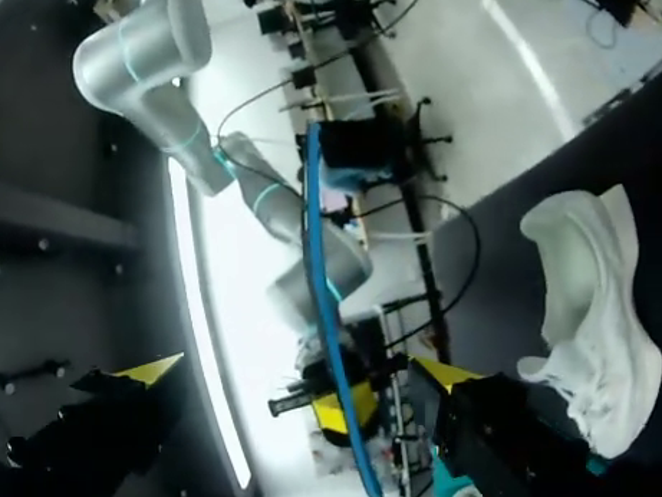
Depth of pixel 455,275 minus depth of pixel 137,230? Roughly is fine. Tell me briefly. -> Close to -2.0m.
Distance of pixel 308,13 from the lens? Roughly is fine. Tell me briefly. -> 2.8m, roughly.
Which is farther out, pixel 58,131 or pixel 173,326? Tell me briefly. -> That's pixel 173,326.
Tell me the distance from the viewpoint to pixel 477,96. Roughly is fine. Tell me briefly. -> Roughly 1.5m.
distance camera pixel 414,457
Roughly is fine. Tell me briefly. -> Around 2.8m.
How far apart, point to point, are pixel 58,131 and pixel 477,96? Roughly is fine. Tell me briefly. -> They're about 3.5m apart.
